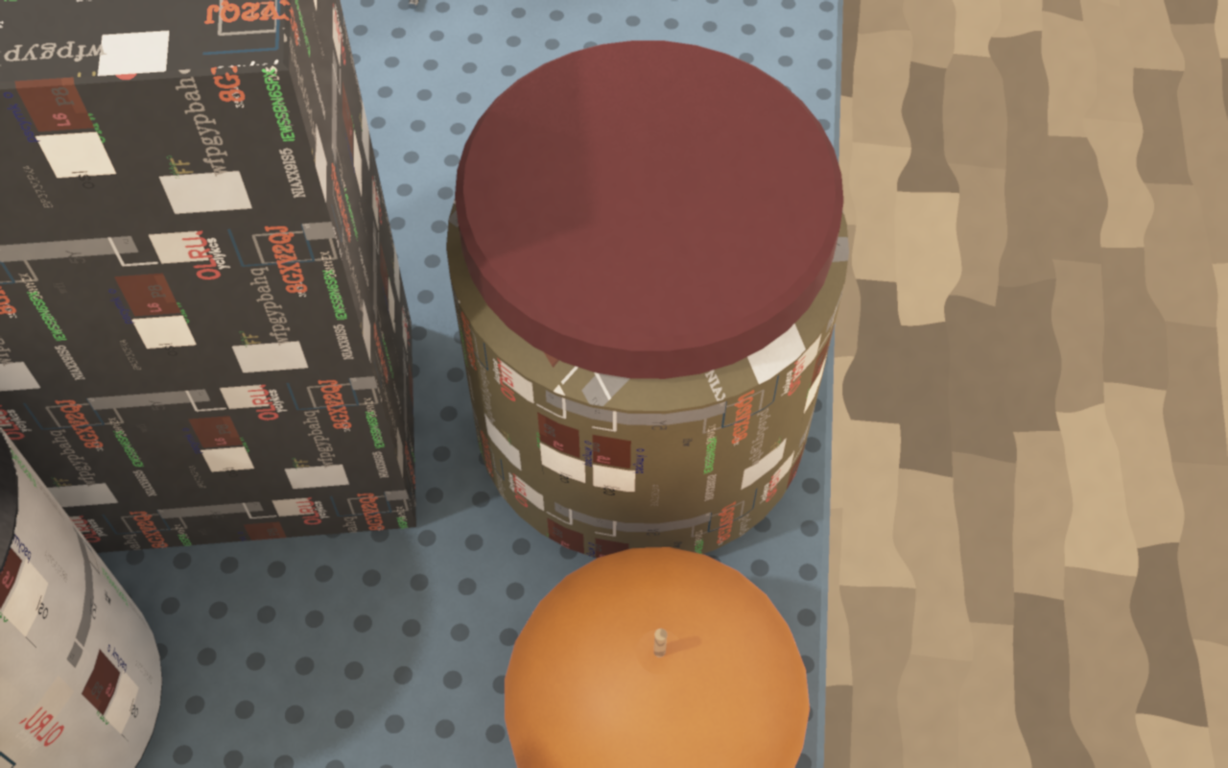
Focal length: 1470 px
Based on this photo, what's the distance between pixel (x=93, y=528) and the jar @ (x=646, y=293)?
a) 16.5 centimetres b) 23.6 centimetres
a) 16.5 centimetres
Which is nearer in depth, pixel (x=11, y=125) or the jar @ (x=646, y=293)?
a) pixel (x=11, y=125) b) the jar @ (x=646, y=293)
a) pixel (x=11, y=125)
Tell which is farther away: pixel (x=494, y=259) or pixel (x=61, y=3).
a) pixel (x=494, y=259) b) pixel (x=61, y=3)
a) pixel (x=494, y=259)
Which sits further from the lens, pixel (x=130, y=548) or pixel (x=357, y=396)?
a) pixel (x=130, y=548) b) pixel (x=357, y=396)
a) pixel (x=130, y=548)
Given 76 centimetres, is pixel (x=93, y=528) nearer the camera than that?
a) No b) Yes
b) Yes
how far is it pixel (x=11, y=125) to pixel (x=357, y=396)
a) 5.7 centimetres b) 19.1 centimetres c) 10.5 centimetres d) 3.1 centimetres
c) 10.5 centimetres
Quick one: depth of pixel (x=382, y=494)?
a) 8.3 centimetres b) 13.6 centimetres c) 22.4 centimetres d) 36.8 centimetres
d) 36.8 centimetres
